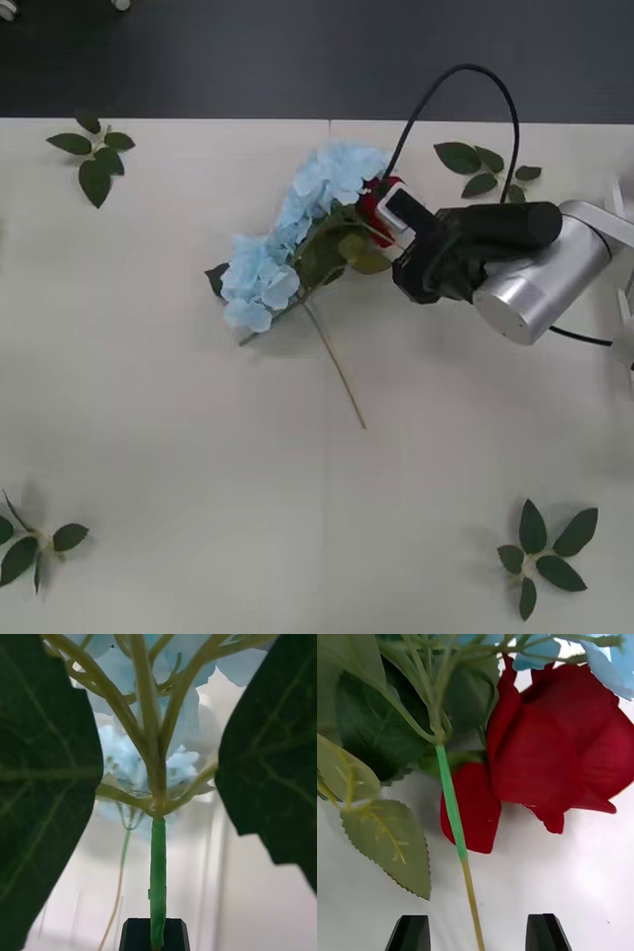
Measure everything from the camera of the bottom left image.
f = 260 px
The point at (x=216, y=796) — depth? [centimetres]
34.1 cm
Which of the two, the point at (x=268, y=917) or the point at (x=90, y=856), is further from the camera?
the point at (x=90, y=856)
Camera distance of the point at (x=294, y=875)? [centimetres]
32.6 cm
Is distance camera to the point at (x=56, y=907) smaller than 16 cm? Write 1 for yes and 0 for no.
0
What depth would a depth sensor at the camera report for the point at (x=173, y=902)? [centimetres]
33.5 cm
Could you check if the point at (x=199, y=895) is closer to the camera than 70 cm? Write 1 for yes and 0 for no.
1
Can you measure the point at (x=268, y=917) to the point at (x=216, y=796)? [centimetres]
16.3 cm
